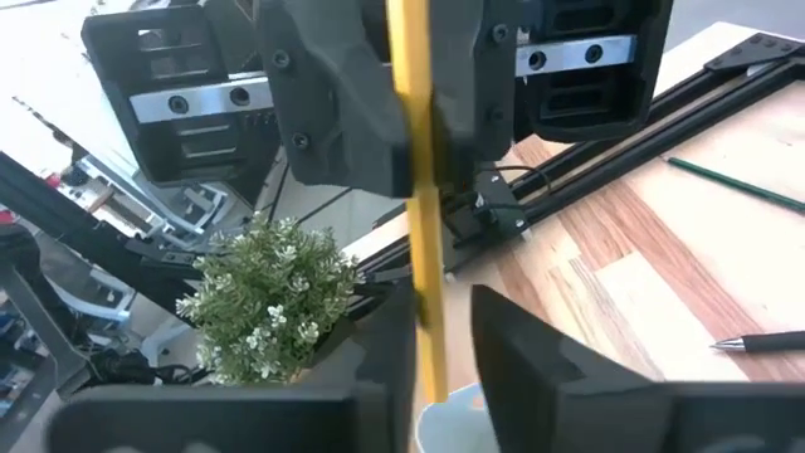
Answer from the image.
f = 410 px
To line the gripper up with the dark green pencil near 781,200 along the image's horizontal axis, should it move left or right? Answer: Right.
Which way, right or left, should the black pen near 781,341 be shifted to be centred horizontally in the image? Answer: Left.
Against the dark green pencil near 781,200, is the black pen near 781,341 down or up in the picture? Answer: Down.
